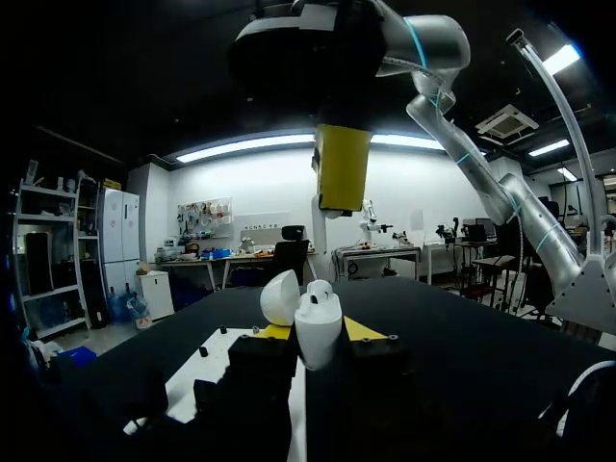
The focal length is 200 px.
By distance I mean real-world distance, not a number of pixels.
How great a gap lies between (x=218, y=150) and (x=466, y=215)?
4536 millimetres

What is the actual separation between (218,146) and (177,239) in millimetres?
1785

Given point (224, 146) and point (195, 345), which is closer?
point (195, 345)

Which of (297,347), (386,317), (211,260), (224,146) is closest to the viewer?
(297,347)

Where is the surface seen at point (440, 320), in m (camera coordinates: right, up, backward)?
(0.212, -0.140, -0.302)

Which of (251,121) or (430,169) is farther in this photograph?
(430,169)

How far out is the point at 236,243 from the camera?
304.0 centimetres

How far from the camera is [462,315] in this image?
0.969 ft

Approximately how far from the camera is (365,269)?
3114mm

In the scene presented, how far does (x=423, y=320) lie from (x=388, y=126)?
3.293 meters

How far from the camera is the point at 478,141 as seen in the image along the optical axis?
276.9cm

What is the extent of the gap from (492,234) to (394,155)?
2.482m

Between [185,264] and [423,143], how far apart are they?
432.7cm

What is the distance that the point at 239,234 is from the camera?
3.052m

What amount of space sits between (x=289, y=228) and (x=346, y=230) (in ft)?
3.681

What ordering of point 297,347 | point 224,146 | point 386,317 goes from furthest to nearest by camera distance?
point 224,146 > point 386,317 > point 297,347

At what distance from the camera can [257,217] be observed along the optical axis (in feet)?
10.090

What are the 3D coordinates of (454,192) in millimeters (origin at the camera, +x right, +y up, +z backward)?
(2498, 953, -3158)

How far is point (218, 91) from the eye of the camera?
2.180 meters

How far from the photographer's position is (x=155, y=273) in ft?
6.528

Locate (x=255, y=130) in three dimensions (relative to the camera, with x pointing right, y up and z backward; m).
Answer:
(-1.020, 1.715, -2.650)

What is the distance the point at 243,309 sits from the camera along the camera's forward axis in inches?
17.50

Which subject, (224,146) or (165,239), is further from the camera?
(165,239)
